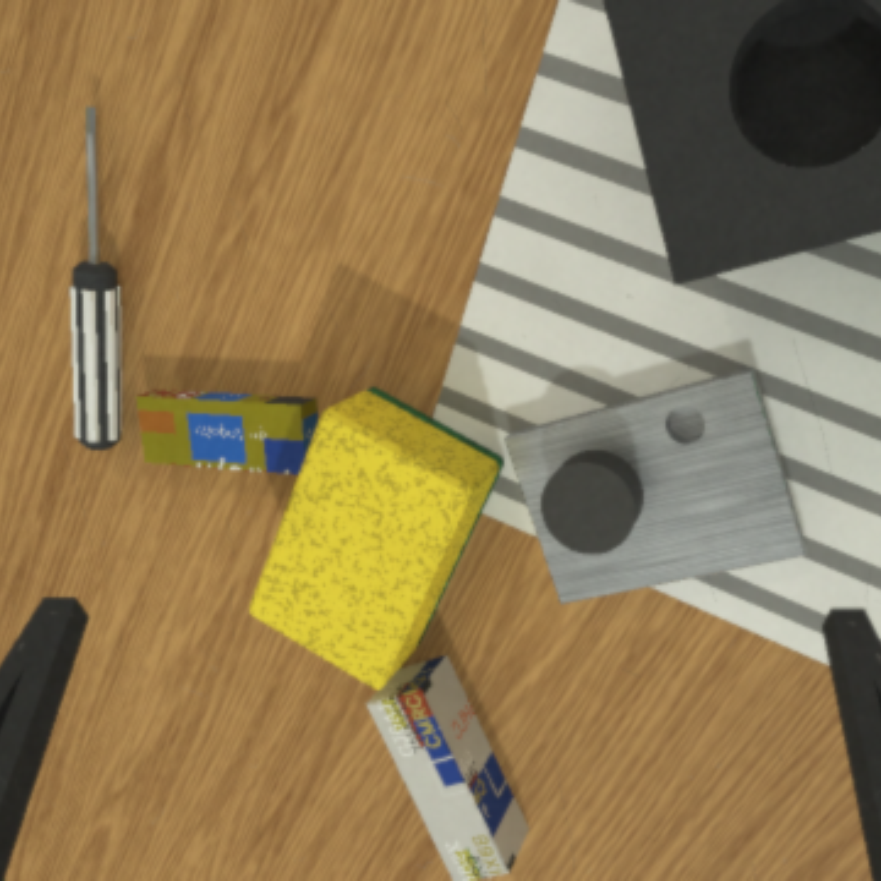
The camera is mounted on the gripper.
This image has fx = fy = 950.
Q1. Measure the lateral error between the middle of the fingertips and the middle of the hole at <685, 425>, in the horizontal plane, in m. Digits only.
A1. 0.026

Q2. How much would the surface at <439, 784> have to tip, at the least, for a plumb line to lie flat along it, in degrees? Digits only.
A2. 90

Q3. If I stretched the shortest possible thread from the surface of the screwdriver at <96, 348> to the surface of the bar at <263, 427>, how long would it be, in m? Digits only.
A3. 0.013

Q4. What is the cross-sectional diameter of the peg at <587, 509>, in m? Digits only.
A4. 0.034

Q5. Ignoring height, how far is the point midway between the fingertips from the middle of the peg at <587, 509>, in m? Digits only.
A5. 0.060

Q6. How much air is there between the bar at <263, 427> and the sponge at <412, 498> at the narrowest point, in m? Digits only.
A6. 0.008

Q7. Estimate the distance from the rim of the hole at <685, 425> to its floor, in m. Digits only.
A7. 0.008

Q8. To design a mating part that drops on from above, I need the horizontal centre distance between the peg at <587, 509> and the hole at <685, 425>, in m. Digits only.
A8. 0.042

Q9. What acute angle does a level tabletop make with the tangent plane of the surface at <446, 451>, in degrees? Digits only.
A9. 90

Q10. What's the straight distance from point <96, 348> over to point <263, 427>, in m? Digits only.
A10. 0.079

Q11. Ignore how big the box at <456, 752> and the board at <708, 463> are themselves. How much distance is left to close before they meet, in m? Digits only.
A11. 0.063

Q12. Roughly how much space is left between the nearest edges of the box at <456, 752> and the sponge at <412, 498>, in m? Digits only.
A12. 0.009

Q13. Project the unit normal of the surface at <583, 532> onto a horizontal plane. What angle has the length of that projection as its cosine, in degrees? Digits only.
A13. 90

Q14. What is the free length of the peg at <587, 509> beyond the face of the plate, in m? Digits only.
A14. 0.017

